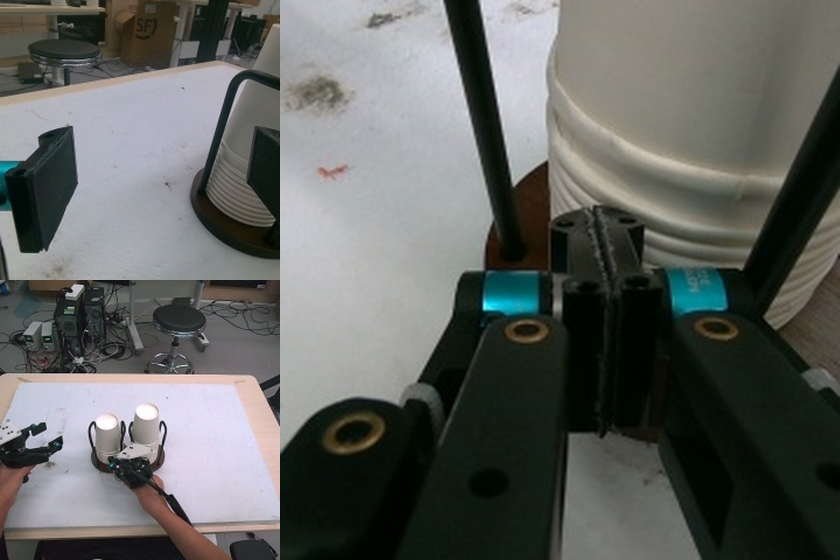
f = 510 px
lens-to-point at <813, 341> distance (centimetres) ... 13.9
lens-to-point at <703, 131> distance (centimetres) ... 8.7
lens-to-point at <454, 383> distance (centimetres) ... 7.2
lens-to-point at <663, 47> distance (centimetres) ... 8.2
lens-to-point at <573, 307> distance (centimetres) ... 7.7
